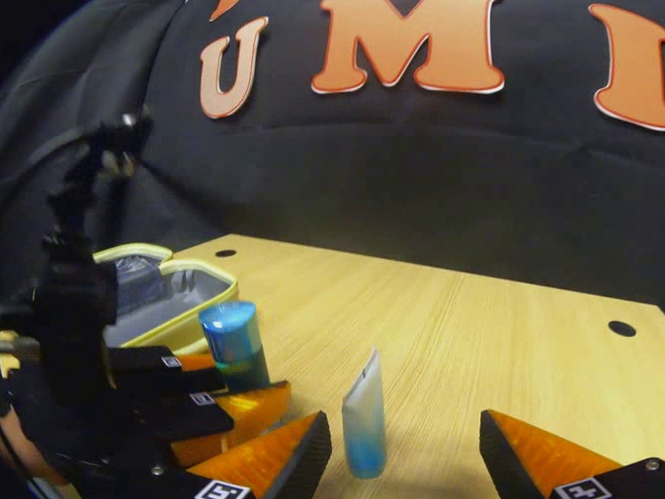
Q: Could you figure out which of point (239, 140) and point (509, 365) is farther away? Tell me briefly.
A: Point (239, 140) is further away.
Q: Could you figure out which of point (515, 383) and point (612, 228) is farther away? Tell me briefly.
A: Point (612, 228) is further away.
Q: Could you figure out which of point (180, 228) and point (391, 319) is farther away? Tell me briefly.
A: Point (180, 228) is further away.
Q: Depth reading at point (299, 328)? Tell me briefly.
A: Point (299, 328) sits about 44.7 cm away.
Q: How far is it from point (391, 319) over to point (515, 383)? Tell me briefly.
A: I'd say 21.3 cm.
Q: From point (299, 328), how far is point (509, 365)? Tell me briefly.
A: Close to 29.4 cm.
Q: Measure the straight-line distance from point (180, 228) to point (239, 140). Tell me briefly.
A: That's roughly 42.1 cm.
